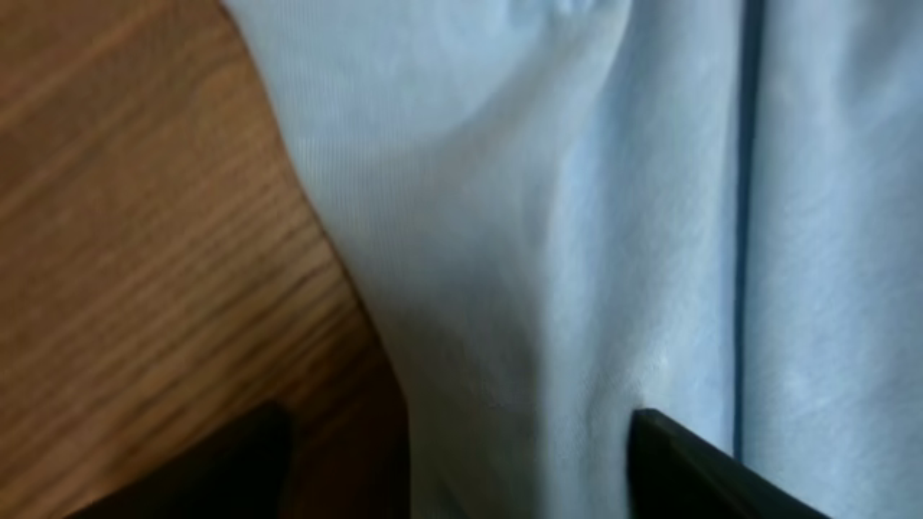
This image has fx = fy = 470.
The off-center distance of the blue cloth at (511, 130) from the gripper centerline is 1.2 centimeters right.
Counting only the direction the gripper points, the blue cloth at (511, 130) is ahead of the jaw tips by 4.2 centimeters.
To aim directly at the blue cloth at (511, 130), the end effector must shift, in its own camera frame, up.
